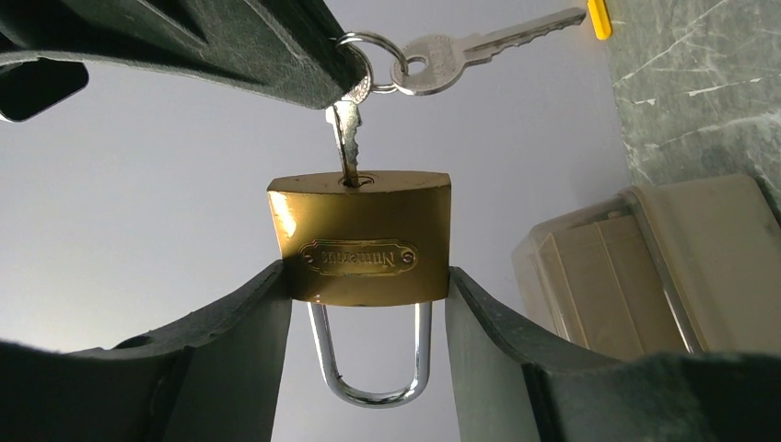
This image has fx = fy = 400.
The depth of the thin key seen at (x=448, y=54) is 9 cm.
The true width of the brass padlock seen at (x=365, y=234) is 6 cm.
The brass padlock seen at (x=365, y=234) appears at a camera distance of 12 cm.
